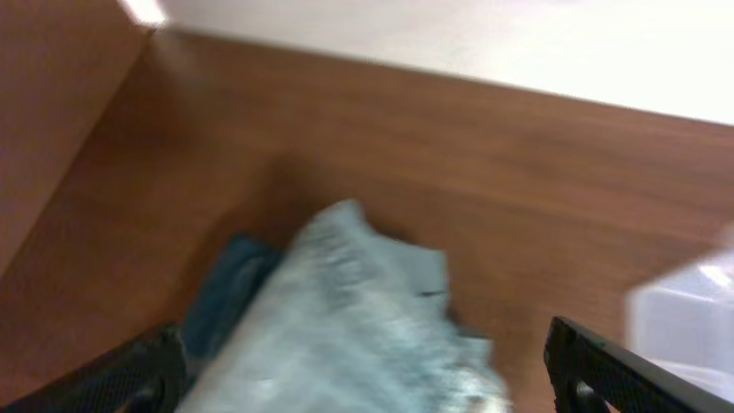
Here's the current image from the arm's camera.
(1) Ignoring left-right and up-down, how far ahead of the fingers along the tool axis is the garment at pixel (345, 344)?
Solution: 4.7 inches
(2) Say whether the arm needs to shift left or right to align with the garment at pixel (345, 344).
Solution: left
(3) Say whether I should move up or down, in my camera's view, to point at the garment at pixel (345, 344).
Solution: down
